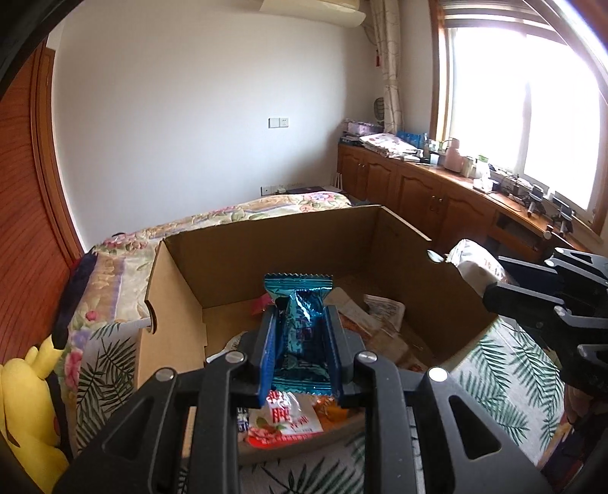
What distance separates the spot at pixel (125, 148) from the spot at pixel (109, 174)? Report lengths in centimeters. Number only. 25.1
Has the blue foil snack packet near (300, 304) got more than 20 cm of space between it and the camera? no
What distance separates the open cardboard box near (380, 228) from the blue foil snack packet near (300, 304)? Report lengths in centimeters. Number only. 25.7
The open cardboard box near (380, 228) — depth? Report lengths in centimeters. Number only. 33.5
Note to self: check how much farther the spot at pixel (149, 87) is from the camera than the spot at pixel (347, 304). Report lengths in centimeters. Number only. 79.8
Report the depth difference of the spot at pixel (414, 293) with respect to the spot at pixel (143, 362). Report lengths in centimeters. Number only. 16.3
Compute the depth of the spot at pixel (125, 148) in camera coordinates. Report lengths in centimeters. Number only. 126.5
Find the distance between the spot at pixel (109, 174) and the camera. Report lengths in centimeters. Number only. 128.9
